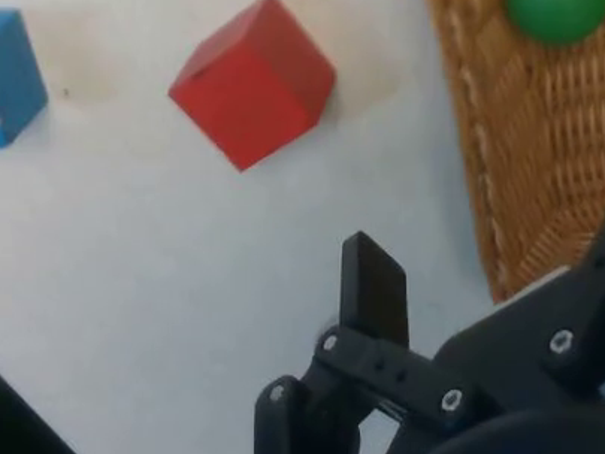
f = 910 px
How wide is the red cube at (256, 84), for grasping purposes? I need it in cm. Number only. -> 6.7
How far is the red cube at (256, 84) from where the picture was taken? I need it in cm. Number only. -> 39.3
